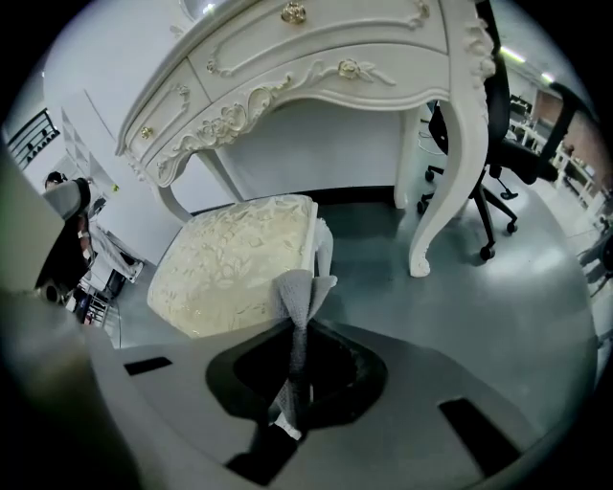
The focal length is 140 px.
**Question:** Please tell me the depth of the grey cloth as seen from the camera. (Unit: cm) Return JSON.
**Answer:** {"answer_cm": 11.0}

